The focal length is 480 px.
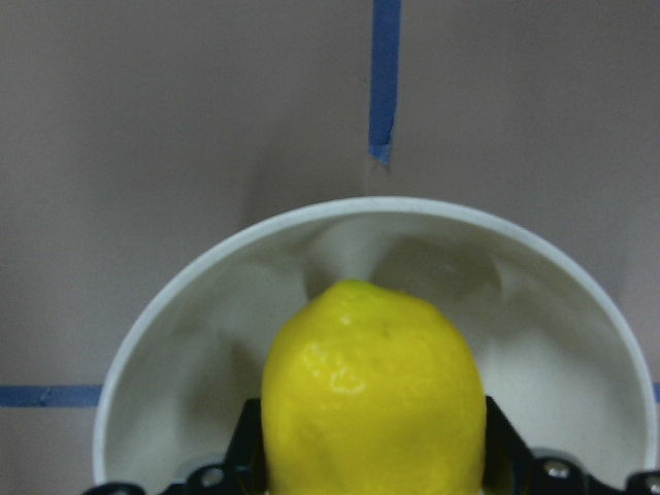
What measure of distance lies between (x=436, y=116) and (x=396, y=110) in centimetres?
1.5

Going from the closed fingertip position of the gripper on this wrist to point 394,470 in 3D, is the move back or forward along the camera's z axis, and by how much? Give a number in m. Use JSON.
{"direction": "back", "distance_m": 0.026}

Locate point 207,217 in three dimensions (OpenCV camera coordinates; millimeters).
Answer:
(-49, -13, 189)

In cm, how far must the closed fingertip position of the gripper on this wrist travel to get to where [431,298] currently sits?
5.5

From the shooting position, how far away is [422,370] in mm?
136

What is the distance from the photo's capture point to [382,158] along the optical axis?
181 mm

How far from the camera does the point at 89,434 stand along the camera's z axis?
0.693ft

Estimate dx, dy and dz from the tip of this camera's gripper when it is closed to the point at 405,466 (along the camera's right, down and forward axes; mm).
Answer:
(9, 3, -26)

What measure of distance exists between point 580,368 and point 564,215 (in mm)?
59

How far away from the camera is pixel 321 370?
5.34 inches

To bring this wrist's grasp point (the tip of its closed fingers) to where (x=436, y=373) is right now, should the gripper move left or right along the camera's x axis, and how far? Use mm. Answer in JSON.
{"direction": "right", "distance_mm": 18}

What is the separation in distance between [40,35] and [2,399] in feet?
0.50

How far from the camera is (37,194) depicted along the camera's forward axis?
0.614ft

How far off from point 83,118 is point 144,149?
25 mm

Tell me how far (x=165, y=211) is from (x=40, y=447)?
123 millimetres

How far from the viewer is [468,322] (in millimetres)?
191

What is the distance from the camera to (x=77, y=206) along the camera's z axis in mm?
189

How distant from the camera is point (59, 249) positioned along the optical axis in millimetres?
192

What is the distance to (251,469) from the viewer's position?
119 millimetres

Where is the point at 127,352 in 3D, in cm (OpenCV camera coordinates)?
(-5.9, 3.0, 13.8)

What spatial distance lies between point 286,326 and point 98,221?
0.09 metres

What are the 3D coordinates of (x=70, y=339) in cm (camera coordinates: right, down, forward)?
(-11.0, 3.8, 20.1)
